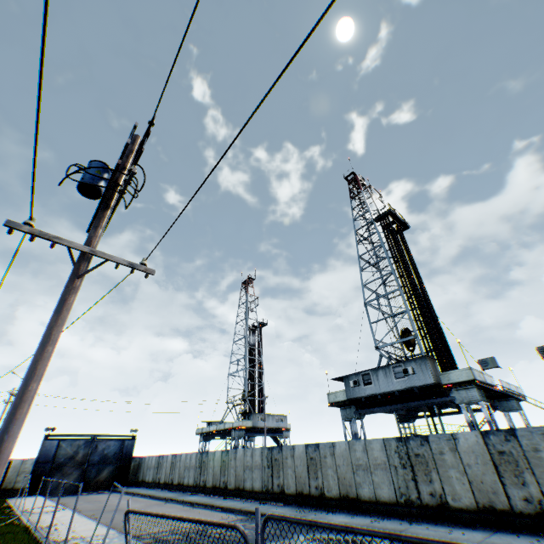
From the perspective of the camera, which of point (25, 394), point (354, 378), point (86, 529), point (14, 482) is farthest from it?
point (14, 482)

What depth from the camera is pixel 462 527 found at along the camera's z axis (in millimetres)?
11500

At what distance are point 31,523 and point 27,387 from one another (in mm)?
21428

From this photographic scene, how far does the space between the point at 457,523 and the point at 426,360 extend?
27.9 ft

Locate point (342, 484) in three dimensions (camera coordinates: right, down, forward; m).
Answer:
(4.22, 12.77, 16.38)

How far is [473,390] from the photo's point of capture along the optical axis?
1706 cm

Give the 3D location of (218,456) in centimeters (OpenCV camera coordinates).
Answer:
(-517, 1771, 2606)

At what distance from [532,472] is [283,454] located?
1461 centimetres

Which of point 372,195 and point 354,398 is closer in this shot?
point 354,398

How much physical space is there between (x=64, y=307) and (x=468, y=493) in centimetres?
1705

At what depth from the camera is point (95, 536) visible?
12.6 m

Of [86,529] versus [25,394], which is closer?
[25,394]

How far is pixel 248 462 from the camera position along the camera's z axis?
22.8 metres

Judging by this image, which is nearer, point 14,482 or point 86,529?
point 86,529

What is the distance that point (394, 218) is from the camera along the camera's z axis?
31703 mm

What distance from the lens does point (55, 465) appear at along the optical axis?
33719mm

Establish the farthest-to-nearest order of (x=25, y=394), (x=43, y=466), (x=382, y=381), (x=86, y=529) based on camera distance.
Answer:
(x=43, y=466) > (x=382, y=381) > (x=86, y=529) > (x=25, y=394)

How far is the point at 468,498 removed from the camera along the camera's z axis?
1201cm

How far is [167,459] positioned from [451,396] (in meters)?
32.4

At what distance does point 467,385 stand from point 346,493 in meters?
10.00

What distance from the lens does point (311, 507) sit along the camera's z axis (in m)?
17.1

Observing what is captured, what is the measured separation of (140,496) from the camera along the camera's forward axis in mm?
27609

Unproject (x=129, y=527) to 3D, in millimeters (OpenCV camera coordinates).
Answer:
(-3057, 5484, 5840)
